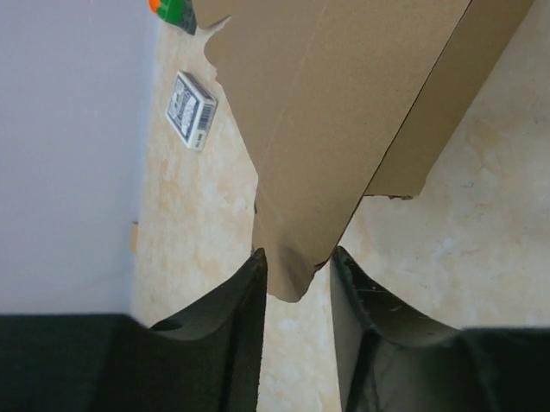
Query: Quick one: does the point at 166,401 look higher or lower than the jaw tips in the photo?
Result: Lower
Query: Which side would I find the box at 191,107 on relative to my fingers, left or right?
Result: Left
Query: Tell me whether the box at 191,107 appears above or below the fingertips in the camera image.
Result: Above
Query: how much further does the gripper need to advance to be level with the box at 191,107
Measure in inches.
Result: 11.5 in
